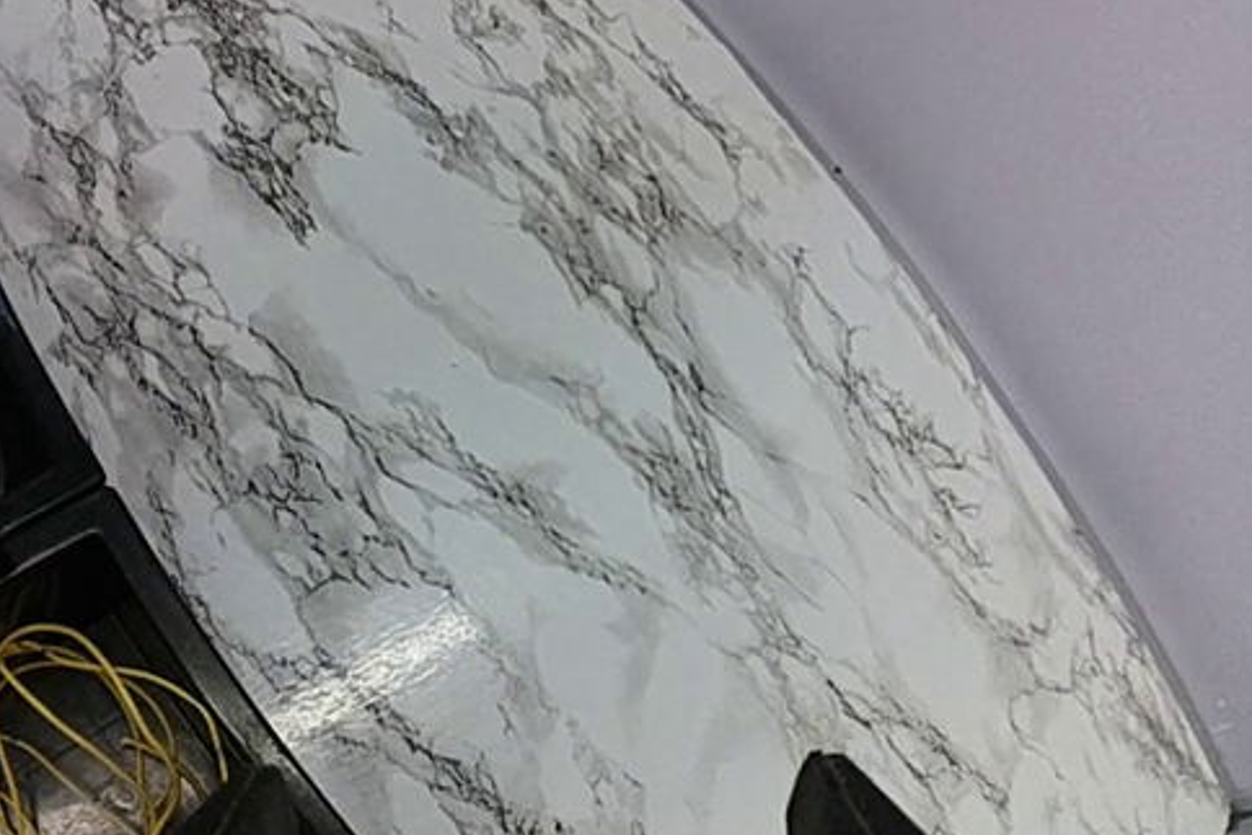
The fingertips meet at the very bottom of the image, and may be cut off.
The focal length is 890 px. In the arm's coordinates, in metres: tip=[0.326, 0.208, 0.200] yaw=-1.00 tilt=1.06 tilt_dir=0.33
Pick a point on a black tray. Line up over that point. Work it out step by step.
Black tray: at (84, 572)
Going straight down, the gripper lands at: (358, 830)
Offset right in the picture ≈ -0.071 m
Offset up in the picture ≈ 0.055 m
Picture right, in the arm's axes = (cos(yaw), sin(yaw)) = (cos(-1.00), sin(-1.00)) = (0.540, -0.841)
Picture up, in the arm's axes = (-sin(yaw), cos(yaw)) = (0.841, 0.540)
Move = offset right · picture right + offset up · picture up = -0.071 · (0.540, -0.841) + 0.055 · (0.841, 0.540) = (0.008, 0.089) m
New position = tip + move = (0.326, 0.208) + (0.008, 0.089) = (0.334, 0.297) m
Length of the move = √(0.008² + 0.089²) = 0.089 m
Already lined up (within 0.02 m)? 0.089 ≥ 0.02, so no
